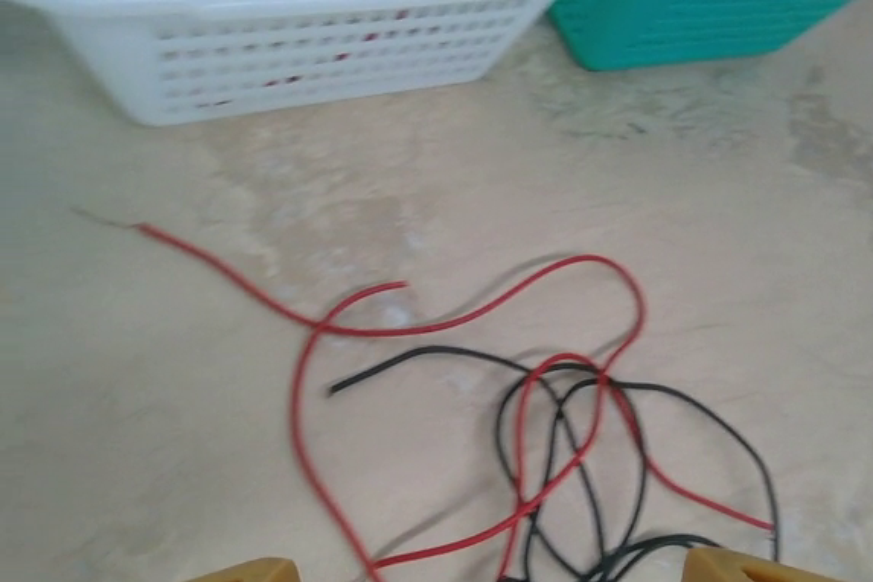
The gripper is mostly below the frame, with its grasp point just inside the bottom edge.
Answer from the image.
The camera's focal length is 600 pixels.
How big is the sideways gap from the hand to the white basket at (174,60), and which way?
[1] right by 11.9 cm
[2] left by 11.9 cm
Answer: 2
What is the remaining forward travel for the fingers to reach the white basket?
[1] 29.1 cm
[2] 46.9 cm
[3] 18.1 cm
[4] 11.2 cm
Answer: 3
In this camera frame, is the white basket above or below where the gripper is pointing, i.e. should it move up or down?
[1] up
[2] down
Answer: 1
